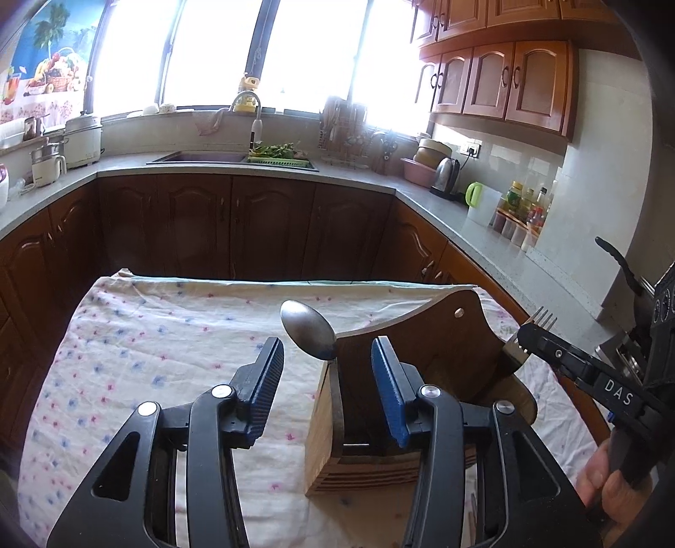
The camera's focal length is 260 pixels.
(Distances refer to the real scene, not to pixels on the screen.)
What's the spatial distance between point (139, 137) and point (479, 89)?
Around 76.3 in
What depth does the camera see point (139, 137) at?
Around 46.2 in
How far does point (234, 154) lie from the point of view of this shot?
Around 49.9 in
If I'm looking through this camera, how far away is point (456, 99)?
Around 38.2 in
